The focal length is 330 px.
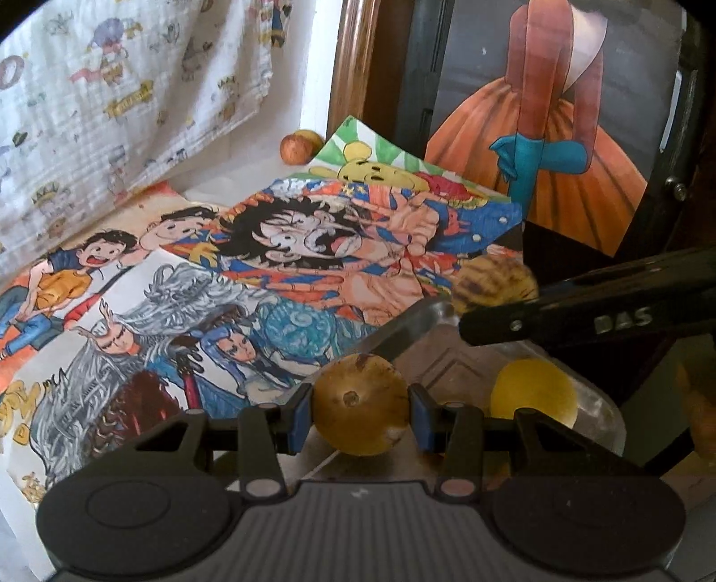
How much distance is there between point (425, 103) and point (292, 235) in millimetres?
602

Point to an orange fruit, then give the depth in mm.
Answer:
(298, 148), 546 mm

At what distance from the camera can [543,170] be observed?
2.240ft

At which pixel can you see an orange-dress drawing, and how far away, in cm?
[560, 134], 61.2 cm

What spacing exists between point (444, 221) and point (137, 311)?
0.357 metres

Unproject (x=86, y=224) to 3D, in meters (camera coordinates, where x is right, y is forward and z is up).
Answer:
(-0.325, 0.283, 0.103)

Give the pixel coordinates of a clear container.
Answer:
[600, 412]

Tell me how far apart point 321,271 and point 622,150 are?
806 millimetres

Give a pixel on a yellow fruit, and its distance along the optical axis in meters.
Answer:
(533, 394), 0.166 meters

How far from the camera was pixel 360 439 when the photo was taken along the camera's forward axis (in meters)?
0.134

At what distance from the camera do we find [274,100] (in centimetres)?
52.6

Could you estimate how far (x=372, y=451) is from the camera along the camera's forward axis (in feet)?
0.451

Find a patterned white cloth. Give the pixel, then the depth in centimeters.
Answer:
(112,112), 23.8 centimeters

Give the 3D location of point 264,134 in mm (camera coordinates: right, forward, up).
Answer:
(-184, 549, 337)

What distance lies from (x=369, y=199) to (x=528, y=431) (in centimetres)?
40.4

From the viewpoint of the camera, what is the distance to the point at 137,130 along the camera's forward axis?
0.284 metres

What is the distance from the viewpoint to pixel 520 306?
12.7cm

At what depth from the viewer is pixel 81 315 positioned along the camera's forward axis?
8.53 inches

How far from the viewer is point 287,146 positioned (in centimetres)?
54.1

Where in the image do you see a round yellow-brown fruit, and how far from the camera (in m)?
[358, 425], 0.132 m

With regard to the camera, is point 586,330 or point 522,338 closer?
point 586,330

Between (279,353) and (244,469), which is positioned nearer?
(244,469)

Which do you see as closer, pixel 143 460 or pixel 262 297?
pixel 143 460
